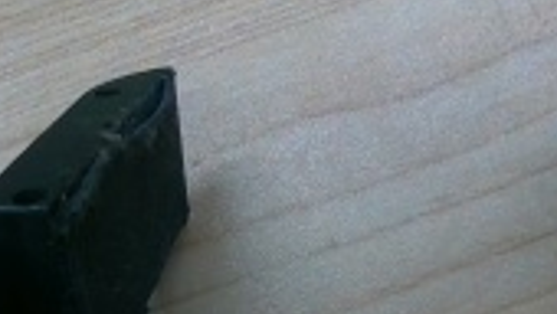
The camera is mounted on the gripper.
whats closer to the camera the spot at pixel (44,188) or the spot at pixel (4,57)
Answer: the spot at pixel (44,188)
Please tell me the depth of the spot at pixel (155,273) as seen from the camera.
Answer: about 3.4 inches
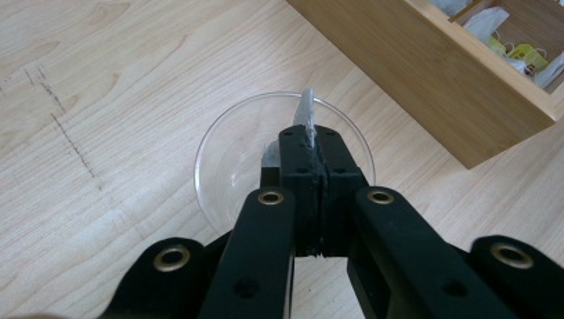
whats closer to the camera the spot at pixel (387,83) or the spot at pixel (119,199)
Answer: the spot at pixel (119,199)
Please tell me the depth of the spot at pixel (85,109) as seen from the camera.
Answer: about 8.8 inches
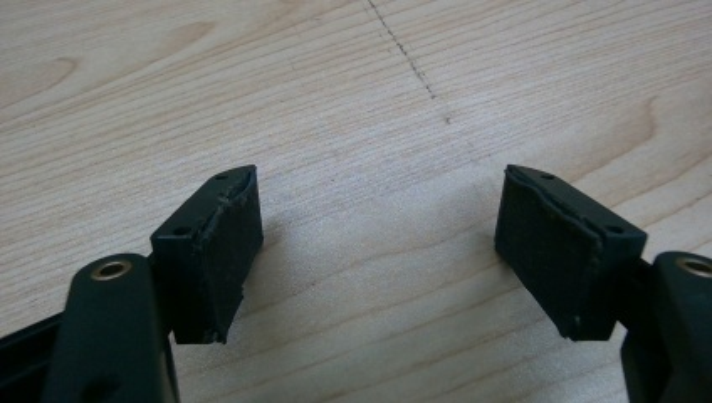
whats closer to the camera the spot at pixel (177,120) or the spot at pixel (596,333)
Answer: the spot at pixel (596,333)
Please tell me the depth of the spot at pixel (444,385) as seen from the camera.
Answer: about 3.5 inches
